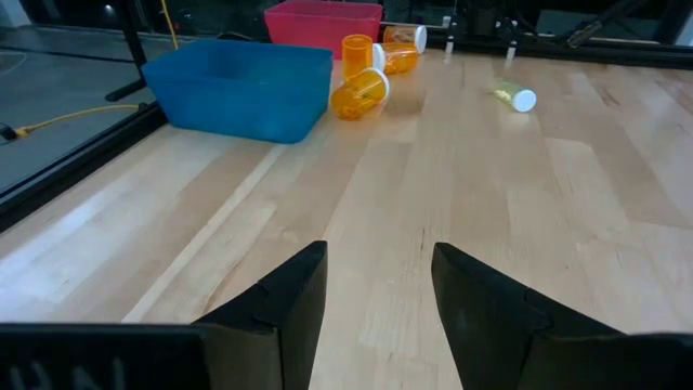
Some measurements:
The in-plane displacement between the gripper axis and the blue bin at pixel [236, 88] amounts to 12.3 centimeters to the left and 4.0 centimeters up.
From the lens, the orange bottle at pixel [360, 95] is about 41.7 centimeters away.
The approach depth from the fingertips to the blue bin at pixel [236, 88] is about 26.5 centimeters.
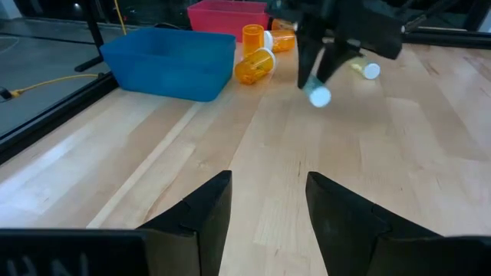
The in-plane displacement between the gripper axis and the blue bin at pixel [166, 62] amounts to 12.5 centimeters to the left and 4.0 centimeters up.
From the lens, the orange bottle at pixel [256, 65] is about 41.8 centimeters away.
The approach depth from the fingertips to the blue bin at pixel [166, 62] is about 26.6 centimeters.
